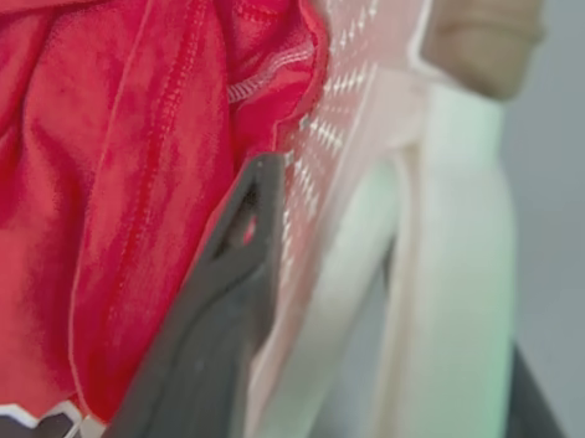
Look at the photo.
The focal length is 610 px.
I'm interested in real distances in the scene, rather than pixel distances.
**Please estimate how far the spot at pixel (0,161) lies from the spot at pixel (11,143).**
0.6 cm

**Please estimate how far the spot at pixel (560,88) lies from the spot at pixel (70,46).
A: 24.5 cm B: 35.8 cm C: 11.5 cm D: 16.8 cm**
B

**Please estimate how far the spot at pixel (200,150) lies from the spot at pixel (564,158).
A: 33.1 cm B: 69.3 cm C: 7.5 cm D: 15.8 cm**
A

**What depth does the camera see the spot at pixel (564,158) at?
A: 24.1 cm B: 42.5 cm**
B

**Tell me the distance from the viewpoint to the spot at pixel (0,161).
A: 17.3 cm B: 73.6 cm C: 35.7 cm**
A

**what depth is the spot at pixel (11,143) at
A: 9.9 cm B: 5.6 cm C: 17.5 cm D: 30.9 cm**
C

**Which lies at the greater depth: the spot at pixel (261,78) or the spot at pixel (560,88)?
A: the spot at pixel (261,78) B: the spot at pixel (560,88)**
B

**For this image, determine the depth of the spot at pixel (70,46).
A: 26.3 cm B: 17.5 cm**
B

